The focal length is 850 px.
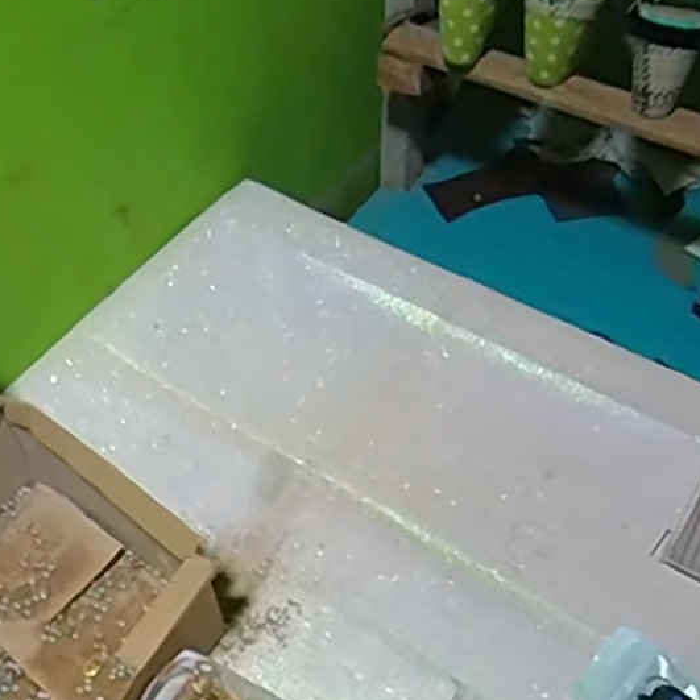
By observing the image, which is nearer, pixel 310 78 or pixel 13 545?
pixel 13 545

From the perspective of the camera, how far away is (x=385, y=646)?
57.5 centimetres

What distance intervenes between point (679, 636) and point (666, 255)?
0.50 meters

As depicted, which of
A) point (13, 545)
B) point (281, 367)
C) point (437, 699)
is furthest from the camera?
point (281, 367)

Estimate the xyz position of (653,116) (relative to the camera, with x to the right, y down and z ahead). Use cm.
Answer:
(25.8, -19.8, 74.2)

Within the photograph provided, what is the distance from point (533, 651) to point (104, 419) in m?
0.37

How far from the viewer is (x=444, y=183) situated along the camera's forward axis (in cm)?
107.3

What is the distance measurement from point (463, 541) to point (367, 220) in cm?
52.1

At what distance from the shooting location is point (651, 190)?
106.7 cm

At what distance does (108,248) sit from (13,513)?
24.3cm

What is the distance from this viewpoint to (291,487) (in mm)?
655

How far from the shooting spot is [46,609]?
1.869 ft

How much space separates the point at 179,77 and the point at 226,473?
336 mm

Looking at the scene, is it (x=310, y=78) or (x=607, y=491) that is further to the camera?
(x=310, y=78)

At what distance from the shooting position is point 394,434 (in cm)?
68.6

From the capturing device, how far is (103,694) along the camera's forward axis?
0.53 metres

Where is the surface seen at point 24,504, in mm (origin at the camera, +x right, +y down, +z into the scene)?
(-247, 117, 633)

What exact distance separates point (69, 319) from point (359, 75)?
454 millimetres

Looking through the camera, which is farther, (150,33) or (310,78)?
(310,78)

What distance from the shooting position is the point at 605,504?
0.64 metres

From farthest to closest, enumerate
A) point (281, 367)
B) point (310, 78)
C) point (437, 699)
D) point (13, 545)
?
1. point (310, 78)
2. point (281, 367)
3. point (13, 545)
4. point (437, 699)

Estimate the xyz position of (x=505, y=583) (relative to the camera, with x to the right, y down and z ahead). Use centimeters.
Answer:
(11.0, 16.7, 60.7)

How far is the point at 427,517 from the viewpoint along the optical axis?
0.64 meters
